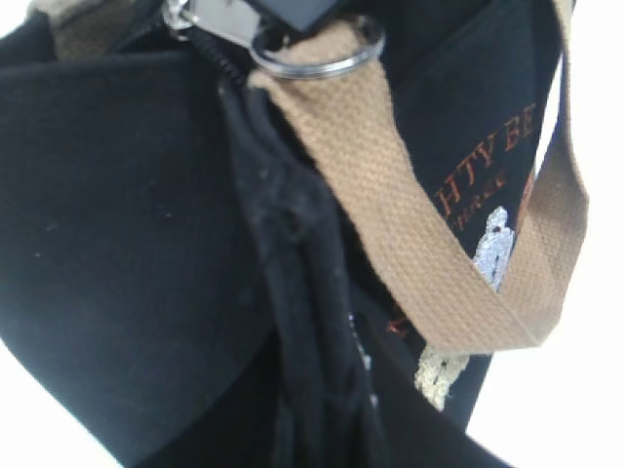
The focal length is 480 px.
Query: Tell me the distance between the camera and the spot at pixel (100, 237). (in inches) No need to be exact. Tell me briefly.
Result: 4in.
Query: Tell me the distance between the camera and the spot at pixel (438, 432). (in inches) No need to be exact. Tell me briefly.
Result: 3in.
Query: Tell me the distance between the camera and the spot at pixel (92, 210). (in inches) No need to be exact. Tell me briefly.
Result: 4in.
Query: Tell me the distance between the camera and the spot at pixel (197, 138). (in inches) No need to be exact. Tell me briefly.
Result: 4in.
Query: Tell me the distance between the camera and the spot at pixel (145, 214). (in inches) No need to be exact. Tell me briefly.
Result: 4in.
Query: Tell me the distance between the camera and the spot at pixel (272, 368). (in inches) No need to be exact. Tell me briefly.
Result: 4in.
